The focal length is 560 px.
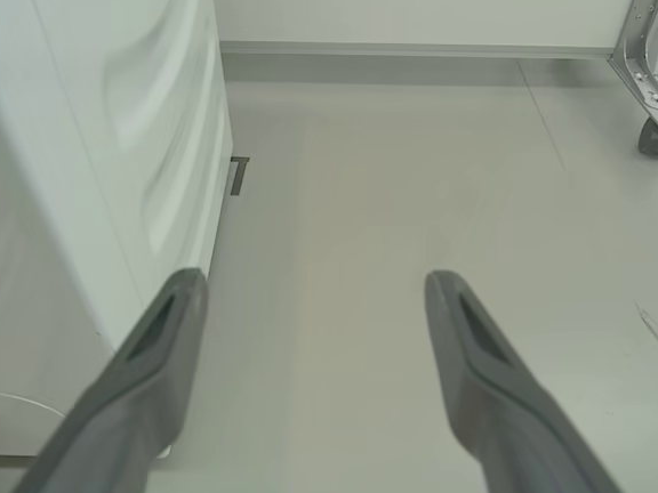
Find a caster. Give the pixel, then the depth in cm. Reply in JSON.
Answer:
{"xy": [654, 138], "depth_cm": 76.1}

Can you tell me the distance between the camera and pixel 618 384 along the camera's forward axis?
20.90 inches

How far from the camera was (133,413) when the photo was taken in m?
0.07

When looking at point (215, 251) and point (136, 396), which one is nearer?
point (136, 396)

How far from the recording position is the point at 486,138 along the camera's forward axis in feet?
2.63

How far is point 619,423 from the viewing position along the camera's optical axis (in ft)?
1.65

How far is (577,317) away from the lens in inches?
22.99

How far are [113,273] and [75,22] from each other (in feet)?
0.45

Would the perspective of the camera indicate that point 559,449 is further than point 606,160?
No

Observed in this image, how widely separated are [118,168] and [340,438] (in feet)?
0.97

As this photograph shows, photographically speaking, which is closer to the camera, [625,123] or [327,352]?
[327,352]

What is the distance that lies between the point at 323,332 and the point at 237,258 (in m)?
0.14

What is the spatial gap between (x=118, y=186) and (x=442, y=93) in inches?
26.37

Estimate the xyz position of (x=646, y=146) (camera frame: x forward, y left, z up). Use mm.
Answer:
(775, -428, 134)

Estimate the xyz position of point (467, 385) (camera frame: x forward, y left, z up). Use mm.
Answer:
(84, -20, -20)

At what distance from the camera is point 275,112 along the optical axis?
83.5 centimetres

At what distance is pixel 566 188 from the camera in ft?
2.39

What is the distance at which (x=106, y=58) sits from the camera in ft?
0.97
